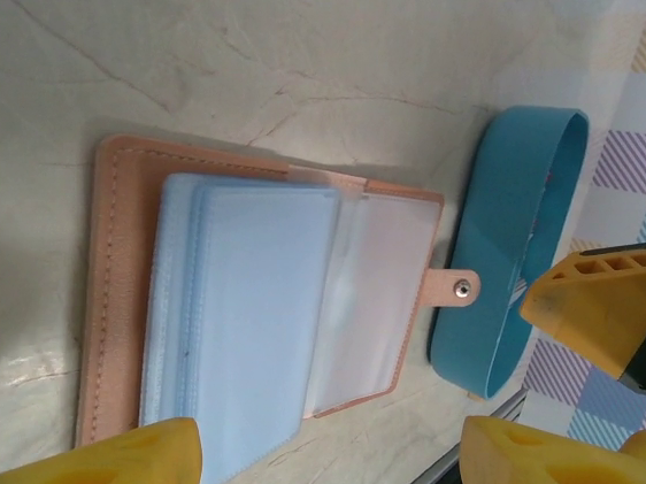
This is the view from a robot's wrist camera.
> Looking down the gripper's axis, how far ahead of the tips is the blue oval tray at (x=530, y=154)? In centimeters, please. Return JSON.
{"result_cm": 17.8}
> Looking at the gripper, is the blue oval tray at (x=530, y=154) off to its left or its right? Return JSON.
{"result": "right"}
